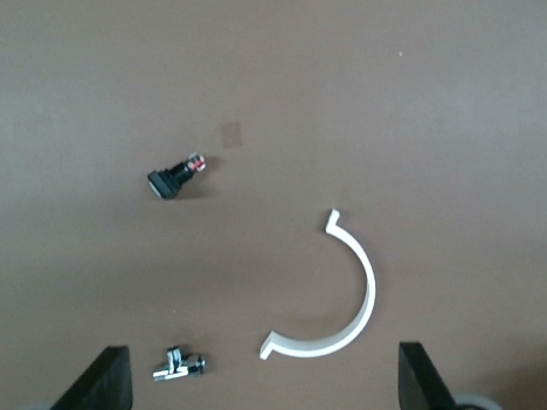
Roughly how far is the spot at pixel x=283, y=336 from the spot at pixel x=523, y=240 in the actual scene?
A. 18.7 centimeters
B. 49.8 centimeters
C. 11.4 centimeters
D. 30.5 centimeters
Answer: D
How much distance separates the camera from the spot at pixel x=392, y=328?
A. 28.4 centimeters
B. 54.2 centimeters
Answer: B
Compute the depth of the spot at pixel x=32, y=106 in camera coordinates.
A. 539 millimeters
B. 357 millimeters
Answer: A
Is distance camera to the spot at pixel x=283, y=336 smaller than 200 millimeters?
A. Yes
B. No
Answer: B
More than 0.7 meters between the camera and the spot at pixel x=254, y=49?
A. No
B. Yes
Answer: A
